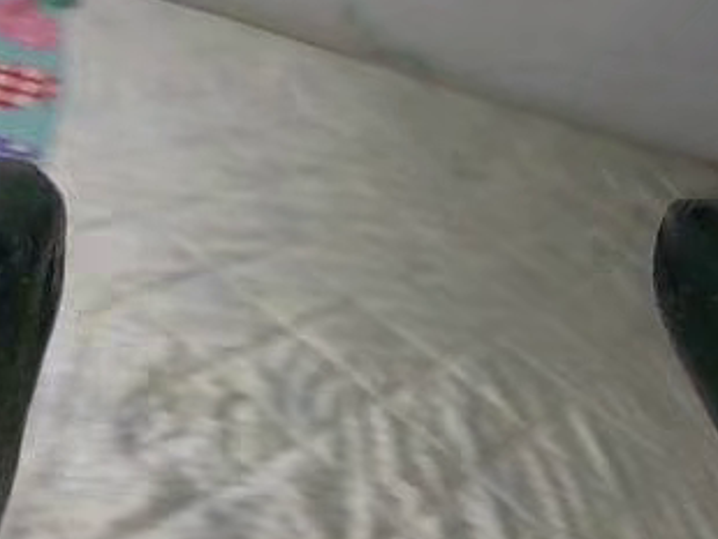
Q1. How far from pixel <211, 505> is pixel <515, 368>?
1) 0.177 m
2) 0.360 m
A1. 2)

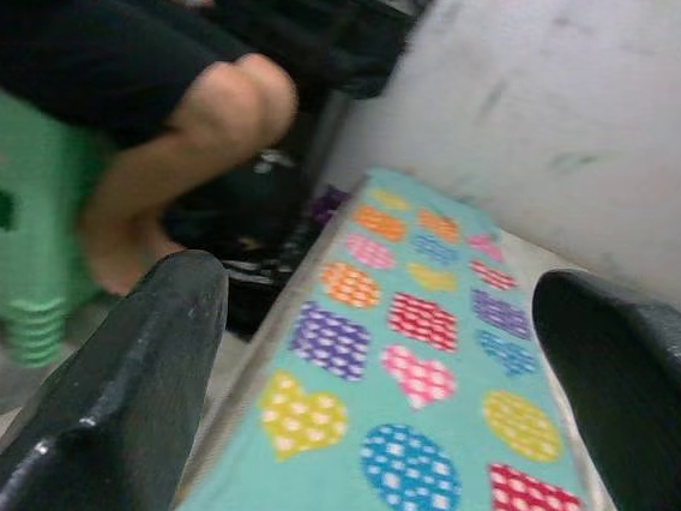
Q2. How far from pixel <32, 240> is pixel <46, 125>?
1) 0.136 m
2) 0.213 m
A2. 2)

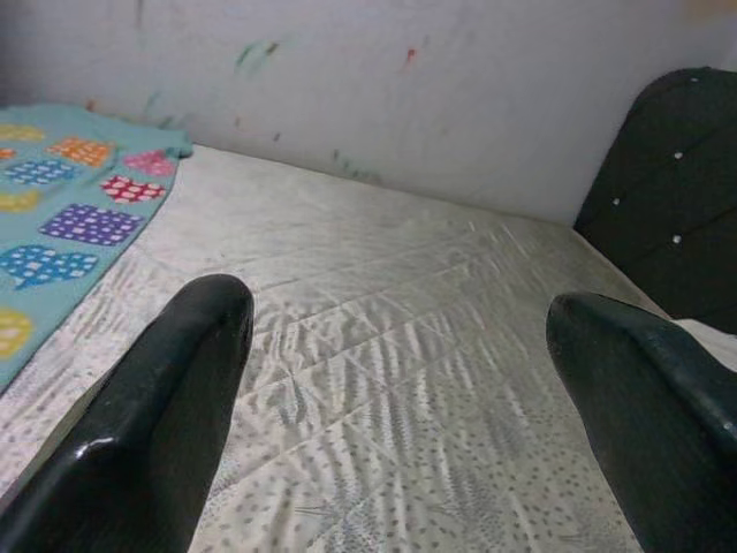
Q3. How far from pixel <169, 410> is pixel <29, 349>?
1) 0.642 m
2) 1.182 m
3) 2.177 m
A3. 1)

